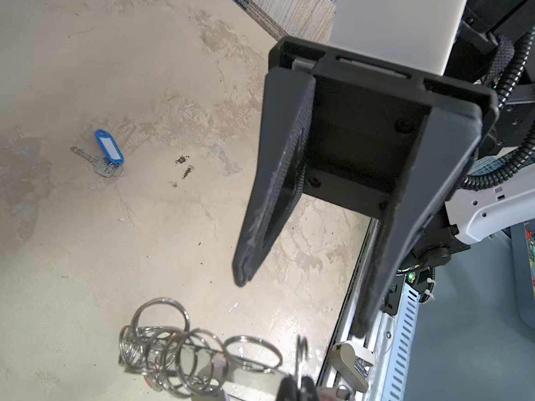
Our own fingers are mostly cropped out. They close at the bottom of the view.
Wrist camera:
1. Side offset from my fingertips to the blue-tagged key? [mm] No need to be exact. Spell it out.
Two hundred thirty millimetres to the left
